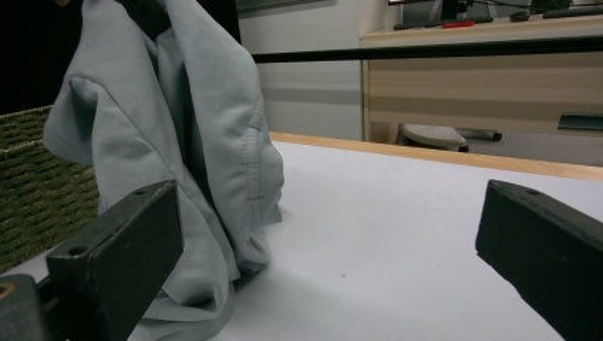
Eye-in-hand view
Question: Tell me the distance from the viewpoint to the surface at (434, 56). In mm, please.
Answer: about 1063 mm

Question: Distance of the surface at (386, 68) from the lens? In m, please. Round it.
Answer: about 1.50 m

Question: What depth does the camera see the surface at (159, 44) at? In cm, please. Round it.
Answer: about 22 cm

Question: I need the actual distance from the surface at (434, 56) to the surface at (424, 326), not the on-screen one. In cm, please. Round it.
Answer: about 105 cm

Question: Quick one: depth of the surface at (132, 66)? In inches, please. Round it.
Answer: about 8 in

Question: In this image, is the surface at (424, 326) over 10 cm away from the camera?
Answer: yes

